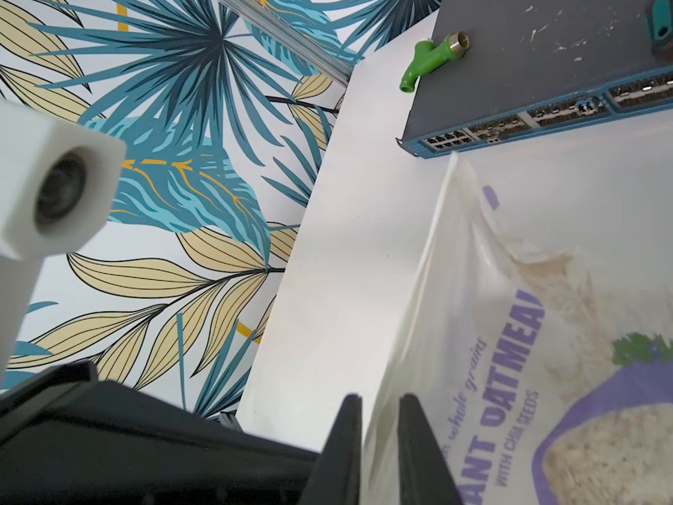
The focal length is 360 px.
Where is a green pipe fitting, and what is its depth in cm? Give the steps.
Pixel: (431, 55)
Edges: (403, 75), (463, 32)
Apparent span = sqrt((463 - 403)^2 + (75 - 32)^2) = 74 px
True span ≈ 9.2 cm
Distance from the camera = focal length * true span / apparent span = 360 * 9.2 / 74 = 44.8 cm
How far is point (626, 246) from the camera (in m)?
0.253
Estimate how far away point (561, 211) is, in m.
0.301
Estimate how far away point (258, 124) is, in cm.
77.3
